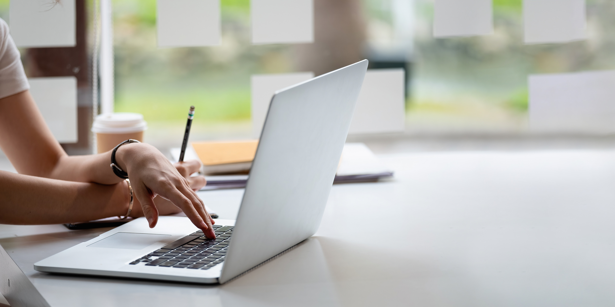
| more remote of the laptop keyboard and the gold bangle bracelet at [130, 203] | the gold bangle bracelet |
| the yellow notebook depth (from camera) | 141.2 centimetres |
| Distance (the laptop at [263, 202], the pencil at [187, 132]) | 41.6 centimetres |
